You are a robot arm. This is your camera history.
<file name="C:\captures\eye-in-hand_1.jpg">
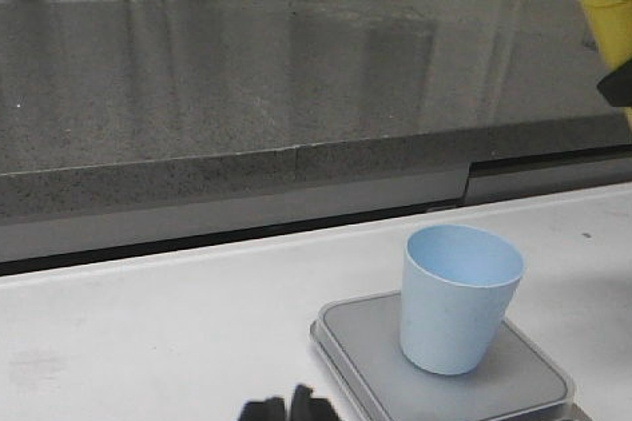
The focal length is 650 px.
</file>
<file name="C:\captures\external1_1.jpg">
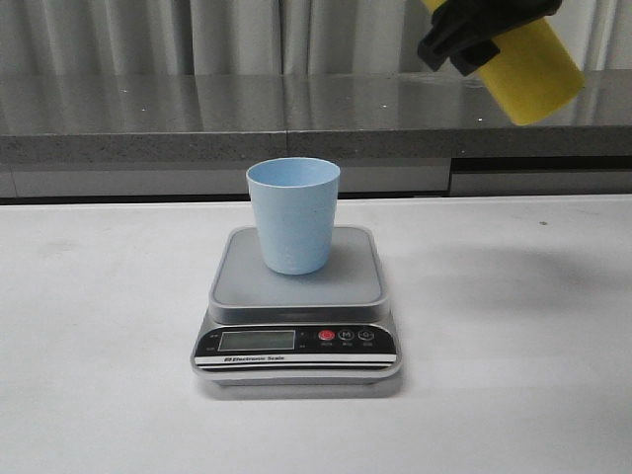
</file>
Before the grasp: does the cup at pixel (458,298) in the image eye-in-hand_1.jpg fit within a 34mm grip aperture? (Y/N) N
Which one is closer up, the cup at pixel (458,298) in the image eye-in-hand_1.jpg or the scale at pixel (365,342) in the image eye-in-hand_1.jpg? Weighing the cup at pixel (458,298) in the image eye-in-hand_1.jpg against the scale at pixel (365,342) in the image eye-in-hand_1.jpg for camera distance, the nearer is the cup.
